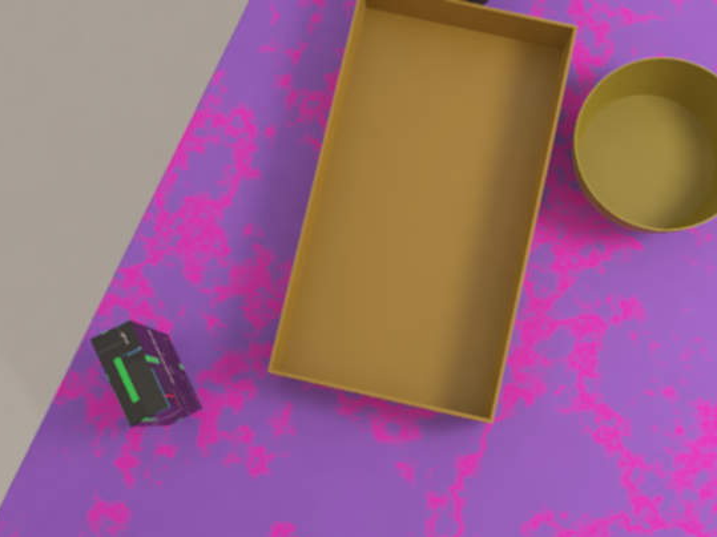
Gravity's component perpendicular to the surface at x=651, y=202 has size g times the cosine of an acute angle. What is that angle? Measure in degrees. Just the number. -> 0
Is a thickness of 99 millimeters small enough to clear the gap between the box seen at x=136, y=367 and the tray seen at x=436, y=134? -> No
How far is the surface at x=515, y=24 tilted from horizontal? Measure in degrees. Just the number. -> 90
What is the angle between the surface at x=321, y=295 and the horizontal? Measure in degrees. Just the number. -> 0
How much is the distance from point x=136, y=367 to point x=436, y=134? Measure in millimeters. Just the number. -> 318
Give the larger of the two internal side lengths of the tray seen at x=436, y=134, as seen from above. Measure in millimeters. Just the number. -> 320
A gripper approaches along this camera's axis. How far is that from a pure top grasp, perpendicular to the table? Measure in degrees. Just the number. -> 9
